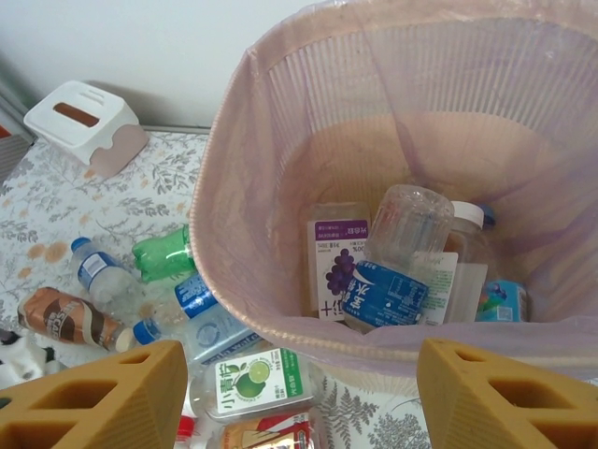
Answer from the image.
If the arm swaps the places of the pink liner @ (281, 140) and the blue label @ (388, 293), which way does the blue label @ (388, 293) travel in the image, left or right?
1. right
2. left
2
Looking from the camera, where would a wedge on the purple label @ (338, 245) stop it from drifting sideways into the lime-picture label @ (245, 385), right or left?
1. right
2. left
2
Seen from the camera, which direction should I sweep my arm to get from the blue label @ (388, 293) over to the pink liner @ (281, 140): left or right?
1. right
2. left
2
With a dark bar growing down from the image's top, would the pink liner @ (281, 140) stay uncovered longer than the purple label @ (338, 245)?
1. no
2. yes
1
